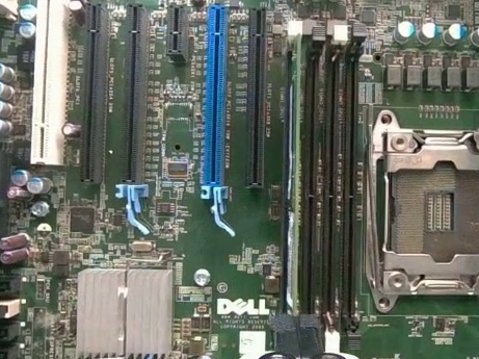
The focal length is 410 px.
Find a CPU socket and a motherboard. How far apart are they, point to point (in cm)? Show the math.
CPU socket: at (440, 223), depth ≈ 21.0 cm
Motherboard: at (341, 126), depth ≈ 21.1 cm
Offset across the image ≈ 7.1 cm
Depth offset = 21.1 − 21.0 = 0.1 cm
Distance = √(offset across the image² + depth offset²) = √(7.1² + 0.1²) = 7.1 cm
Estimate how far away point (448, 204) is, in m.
0.211
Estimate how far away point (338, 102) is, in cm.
20.9
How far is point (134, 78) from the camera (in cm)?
20.3
